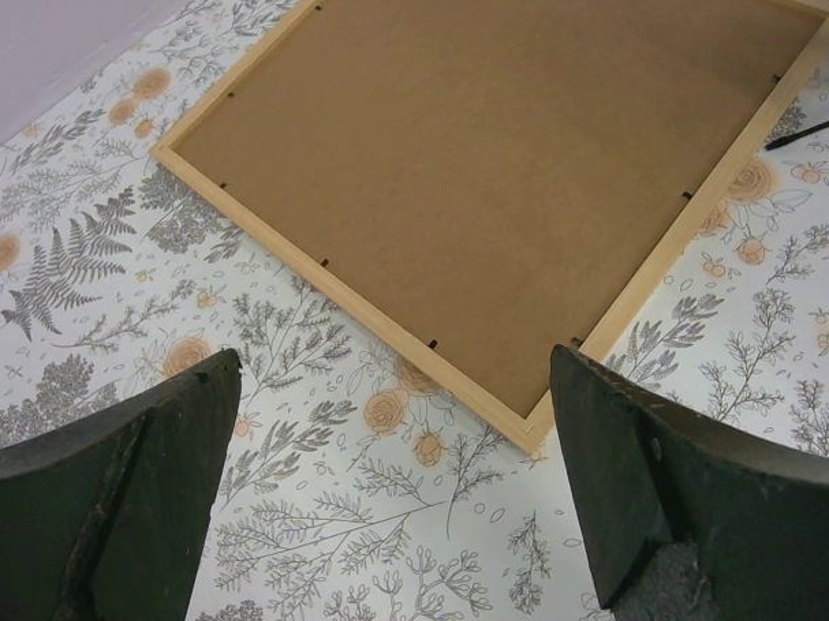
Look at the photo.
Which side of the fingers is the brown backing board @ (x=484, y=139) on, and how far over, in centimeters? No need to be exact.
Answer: right by 7
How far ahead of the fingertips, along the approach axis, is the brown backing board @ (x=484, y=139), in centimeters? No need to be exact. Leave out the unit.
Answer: 28
